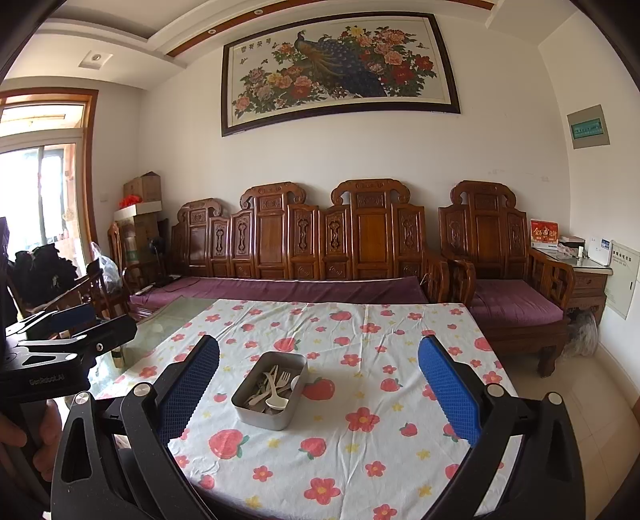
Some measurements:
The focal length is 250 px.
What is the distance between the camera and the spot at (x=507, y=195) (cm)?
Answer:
126.6 centimetres
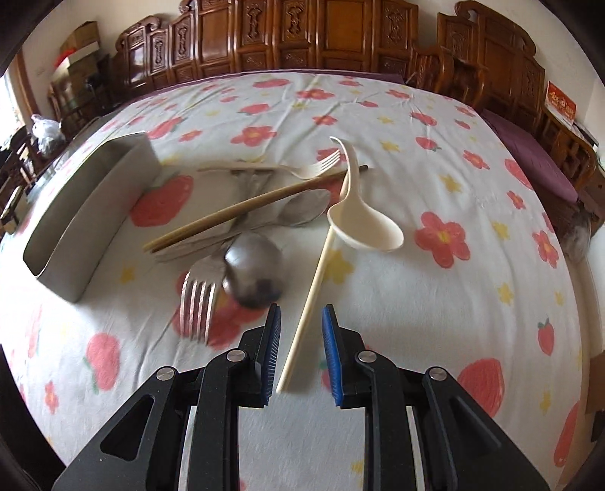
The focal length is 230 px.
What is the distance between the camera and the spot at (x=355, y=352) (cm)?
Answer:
8.3 centimetres
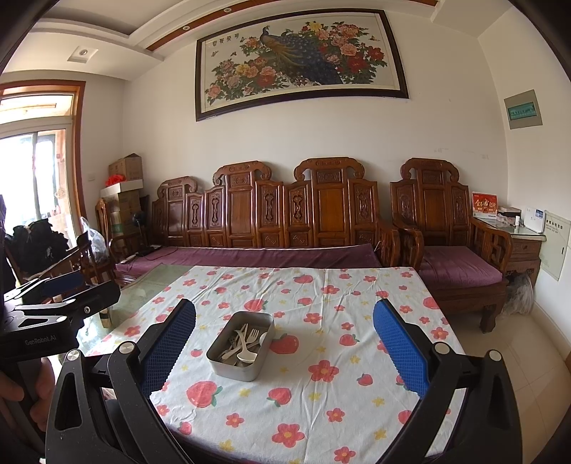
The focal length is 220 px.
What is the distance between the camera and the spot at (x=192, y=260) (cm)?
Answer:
151.3 centimetres
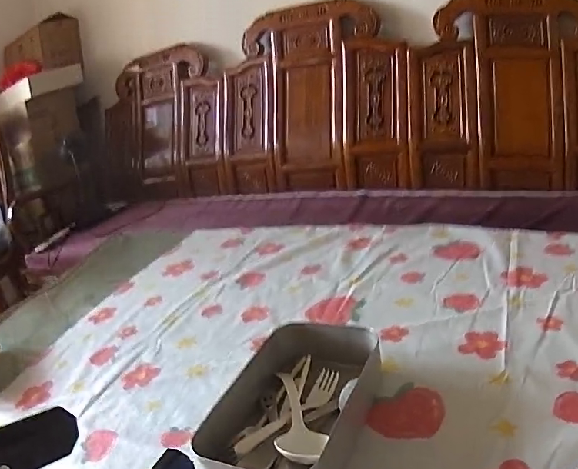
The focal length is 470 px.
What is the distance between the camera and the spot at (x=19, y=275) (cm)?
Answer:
176.9 centimetres
